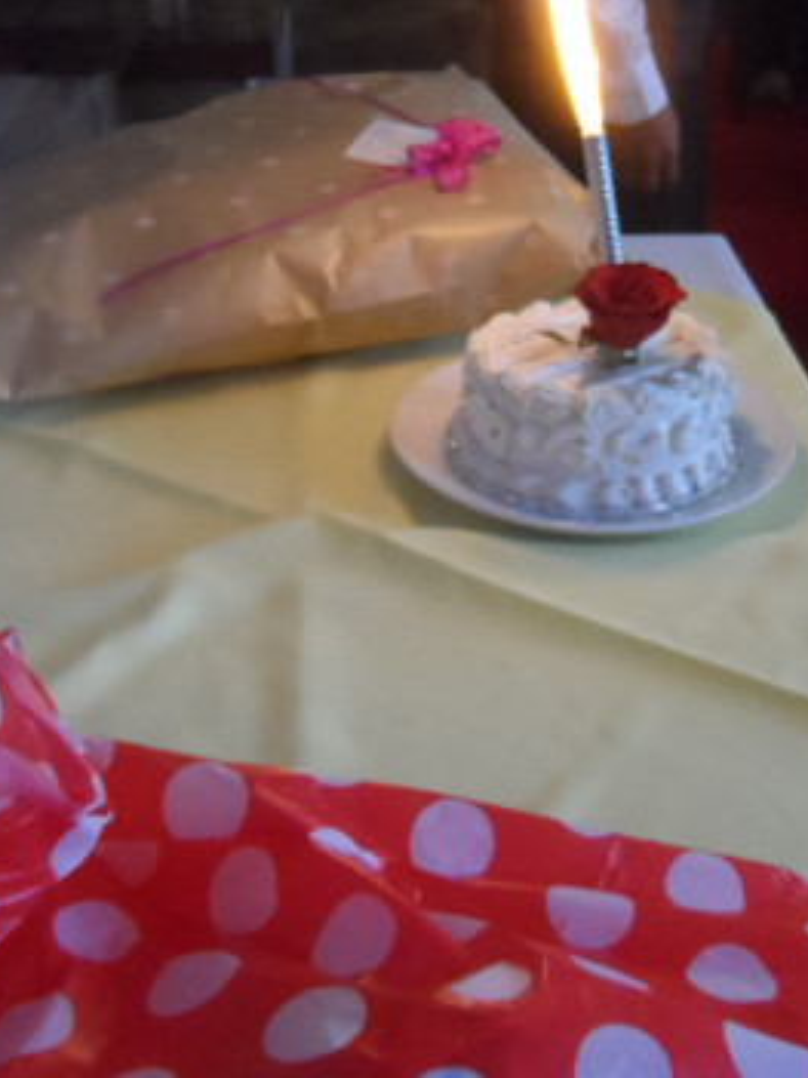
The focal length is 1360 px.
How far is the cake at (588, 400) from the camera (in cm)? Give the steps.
Edges: (445, 437), (735, 435)
Actual size ≈ 20.2 cm
Size in the image = √((735 − 445)² + (437 − 435)²) = 290 px
Depth = focal length × actual size / size in the image = 1360 × 20.2 / 290 = 94.7 cm
